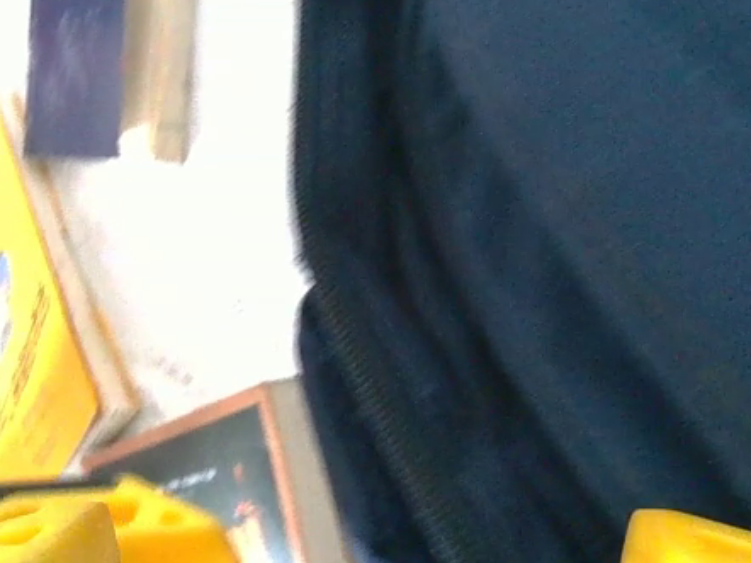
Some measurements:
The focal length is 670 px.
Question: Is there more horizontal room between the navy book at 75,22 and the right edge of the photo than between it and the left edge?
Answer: Yes

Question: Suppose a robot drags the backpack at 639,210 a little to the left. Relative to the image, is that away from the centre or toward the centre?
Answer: Toward the centre

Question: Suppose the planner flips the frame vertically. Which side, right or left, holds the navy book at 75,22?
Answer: Left

